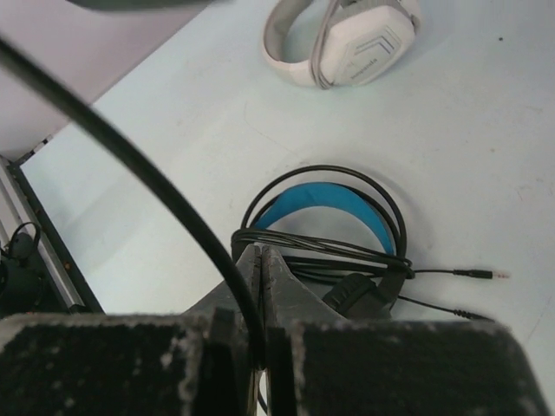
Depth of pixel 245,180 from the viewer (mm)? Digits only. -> 482
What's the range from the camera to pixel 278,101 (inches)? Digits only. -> 20.6
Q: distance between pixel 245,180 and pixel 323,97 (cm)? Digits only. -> 15.7
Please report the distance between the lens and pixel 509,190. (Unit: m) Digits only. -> 0.400
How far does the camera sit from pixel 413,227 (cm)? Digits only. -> 40.7
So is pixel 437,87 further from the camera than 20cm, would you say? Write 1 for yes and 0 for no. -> 1
